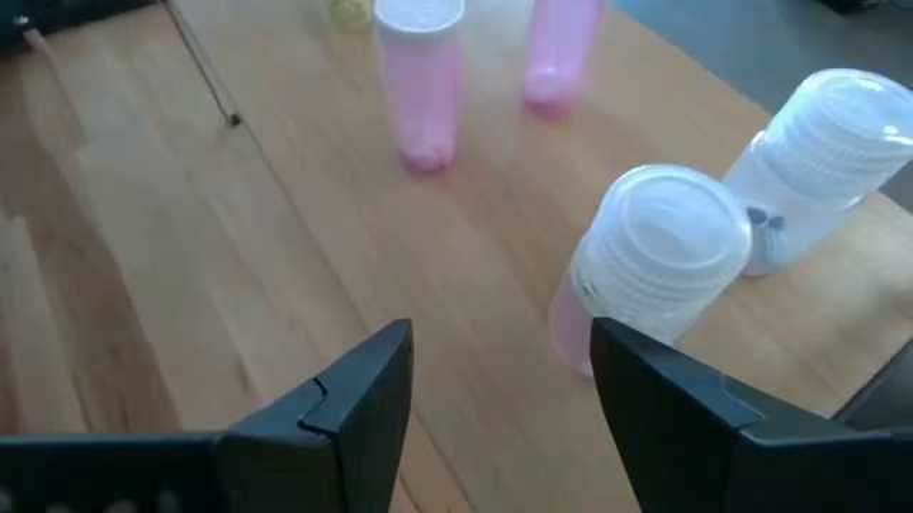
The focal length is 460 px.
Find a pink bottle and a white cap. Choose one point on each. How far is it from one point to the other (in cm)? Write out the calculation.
Pink bottle: pixel (417, 23), depth: about 12.9 cm
White cap: pixel (838, 134), depth: about 12.2 cm
Difference in the image plane: about 11.7 cm
Depth difference = 12.9 - 12.2 = 0.7 cm
Straight-line distance = sqrt(difference in the image plane^2 + depth difference^2) = sqrt(11.7^2 + 0.7^2) = 11.7 cm
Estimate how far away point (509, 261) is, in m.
0.164
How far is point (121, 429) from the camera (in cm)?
26.5
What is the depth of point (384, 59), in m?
0.139
